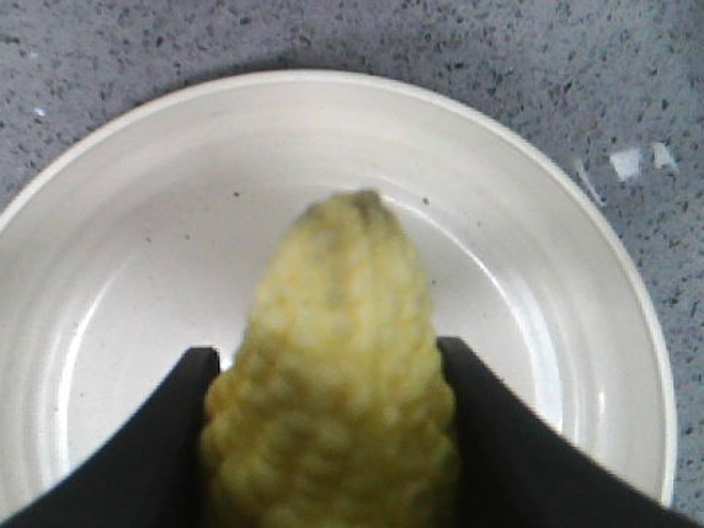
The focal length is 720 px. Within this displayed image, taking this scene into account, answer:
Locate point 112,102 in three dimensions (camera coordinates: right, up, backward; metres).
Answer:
(-0.069, 0.046, -0.203)

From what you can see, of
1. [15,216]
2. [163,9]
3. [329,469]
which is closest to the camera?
[329,469]

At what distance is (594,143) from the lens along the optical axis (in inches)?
8.73

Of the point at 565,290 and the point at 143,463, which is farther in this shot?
the point at 565,290

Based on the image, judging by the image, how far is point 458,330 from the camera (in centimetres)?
21.8

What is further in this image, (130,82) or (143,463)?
(130,82)

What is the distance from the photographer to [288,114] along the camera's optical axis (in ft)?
0.63

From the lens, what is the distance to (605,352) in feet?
0.69

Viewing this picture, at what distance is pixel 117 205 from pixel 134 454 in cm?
12.1

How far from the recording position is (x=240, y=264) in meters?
0.21

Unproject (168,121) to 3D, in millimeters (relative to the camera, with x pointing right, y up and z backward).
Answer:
(-48, 37, -185)

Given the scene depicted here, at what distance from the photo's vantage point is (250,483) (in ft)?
0.31

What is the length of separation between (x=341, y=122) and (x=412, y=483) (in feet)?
0.39

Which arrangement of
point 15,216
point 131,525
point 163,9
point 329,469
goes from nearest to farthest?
point 131,525
point 329,469
point 15,216
point 163,9

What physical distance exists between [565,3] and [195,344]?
0.490 feet

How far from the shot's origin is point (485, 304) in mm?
217

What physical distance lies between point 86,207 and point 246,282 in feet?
0.16

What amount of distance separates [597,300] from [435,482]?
122 millimetres

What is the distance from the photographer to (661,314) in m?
0.23

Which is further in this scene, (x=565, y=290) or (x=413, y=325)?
(x=565, y=290)

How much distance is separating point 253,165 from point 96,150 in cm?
4.1

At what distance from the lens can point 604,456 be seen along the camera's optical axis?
217 mm

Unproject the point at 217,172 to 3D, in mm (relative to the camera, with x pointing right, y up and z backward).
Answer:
(-37, 25, -194)
